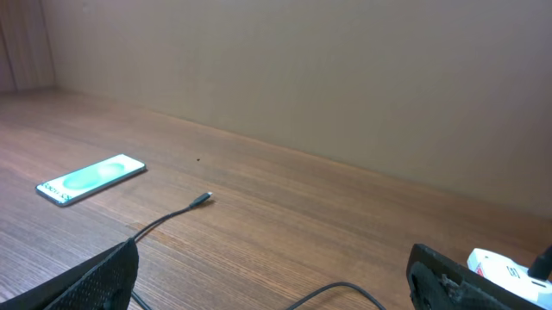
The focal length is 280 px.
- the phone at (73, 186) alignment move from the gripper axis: 30.1 centimeters to the left, then 14.5 centimeters down
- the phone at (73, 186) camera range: 41.5 centimeters
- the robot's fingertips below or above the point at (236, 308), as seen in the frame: above
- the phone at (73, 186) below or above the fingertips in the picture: above
